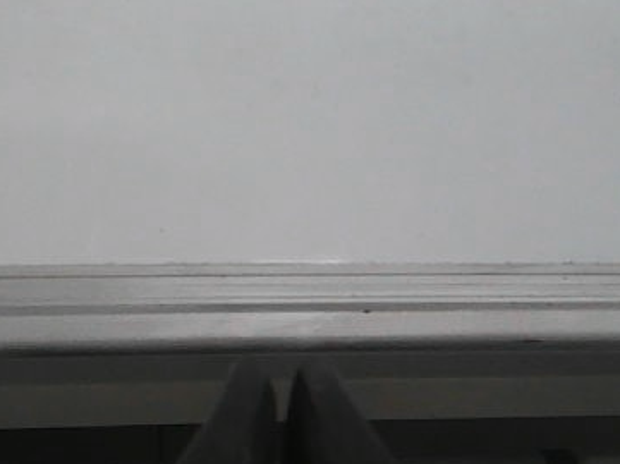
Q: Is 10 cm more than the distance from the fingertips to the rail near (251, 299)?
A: Yes
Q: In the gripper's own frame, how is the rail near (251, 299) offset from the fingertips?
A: 0.6 cm left, 2.4 cm down and 7.7 cm forward
